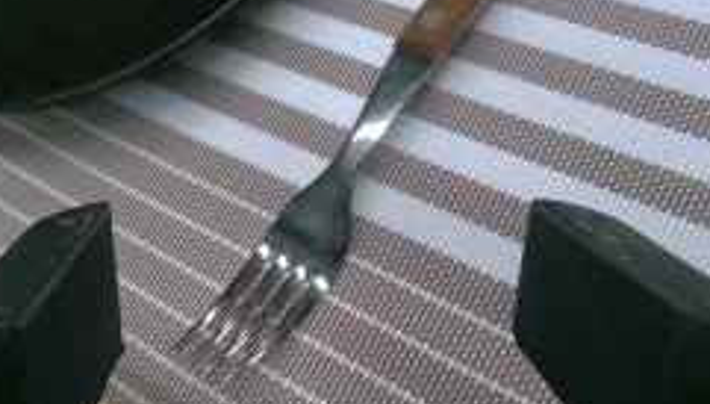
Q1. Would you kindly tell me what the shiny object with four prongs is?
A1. A fork

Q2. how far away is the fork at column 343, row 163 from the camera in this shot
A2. 18.6 cm

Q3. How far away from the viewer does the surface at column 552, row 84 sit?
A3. 19.0 cm

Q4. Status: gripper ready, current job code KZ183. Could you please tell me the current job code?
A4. The current job code is KZ183.

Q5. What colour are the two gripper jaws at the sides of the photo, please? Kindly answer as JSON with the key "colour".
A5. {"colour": "black"}

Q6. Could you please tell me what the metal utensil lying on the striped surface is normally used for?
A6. It is normally used for picking up food and eating it.

